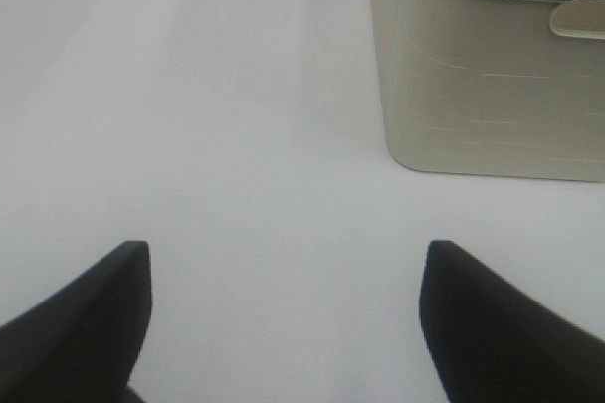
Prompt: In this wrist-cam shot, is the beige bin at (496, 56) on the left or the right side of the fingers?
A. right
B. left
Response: A. right

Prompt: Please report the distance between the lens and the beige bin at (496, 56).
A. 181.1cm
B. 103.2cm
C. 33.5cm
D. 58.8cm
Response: C. 33.5cm

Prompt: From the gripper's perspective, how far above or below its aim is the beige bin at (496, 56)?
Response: up: 0.9cm

